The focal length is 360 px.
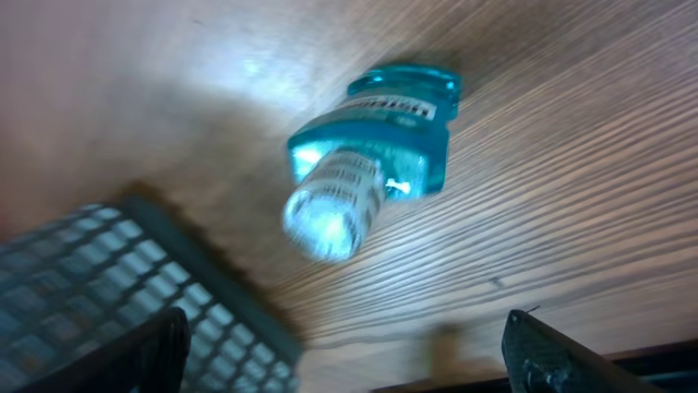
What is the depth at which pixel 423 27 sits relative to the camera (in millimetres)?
238

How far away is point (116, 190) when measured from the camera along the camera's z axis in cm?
44.0

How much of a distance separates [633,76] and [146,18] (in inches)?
14.45

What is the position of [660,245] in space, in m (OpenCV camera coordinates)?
(0.237, 0.037, 0.263)

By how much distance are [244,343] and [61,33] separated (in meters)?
0.375

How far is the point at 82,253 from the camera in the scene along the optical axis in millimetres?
337

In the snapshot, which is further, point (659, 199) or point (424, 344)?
point (424, 344)

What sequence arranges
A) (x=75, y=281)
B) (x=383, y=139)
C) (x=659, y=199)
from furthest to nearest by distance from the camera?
(x=75, y=281)
(x=659, y=199)
(x=383, y=139)

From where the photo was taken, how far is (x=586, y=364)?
0.211 ft

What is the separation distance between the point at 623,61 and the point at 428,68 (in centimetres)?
11.7

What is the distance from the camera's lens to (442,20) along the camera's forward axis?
0.233m

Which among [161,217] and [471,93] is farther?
[161,217]

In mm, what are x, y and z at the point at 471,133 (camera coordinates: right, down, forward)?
(95, -47, 265)

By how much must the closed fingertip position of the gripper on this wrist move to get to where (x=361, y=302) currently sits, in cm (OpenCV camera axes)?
(1.9, 8.7, 30.8)

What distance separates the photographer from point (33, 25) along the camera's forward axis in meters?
0.346

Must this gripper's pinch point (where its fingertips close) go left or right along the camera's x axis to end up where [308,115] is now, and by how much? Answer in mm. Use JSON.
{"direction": "left", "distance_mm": 31}

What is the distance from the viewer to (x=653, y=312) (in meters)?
0.294

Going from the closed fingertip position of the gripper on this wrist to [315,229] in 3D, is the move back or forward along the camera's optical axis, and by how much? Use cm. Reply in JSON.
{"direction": "forward", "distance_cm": 3.2}

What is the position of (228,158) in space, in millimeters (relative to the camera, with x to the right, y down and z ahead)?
(-117, -37, 354)

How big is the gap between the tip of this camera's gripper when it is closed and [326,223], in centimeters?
3.9

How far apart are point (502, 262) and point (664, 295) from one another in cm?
12.4

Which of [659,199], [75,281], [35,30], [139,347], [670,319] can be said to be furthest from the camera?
[35,30]

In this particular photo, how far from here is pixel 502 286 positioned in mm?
328

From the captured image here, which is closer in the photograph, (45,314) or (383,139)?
(383,139)

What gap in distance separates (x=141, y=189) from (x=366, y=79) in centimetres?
32.6

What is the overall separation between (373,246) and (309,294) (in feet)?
0.398

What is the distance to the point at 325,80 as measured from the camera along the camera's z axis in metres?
0.279
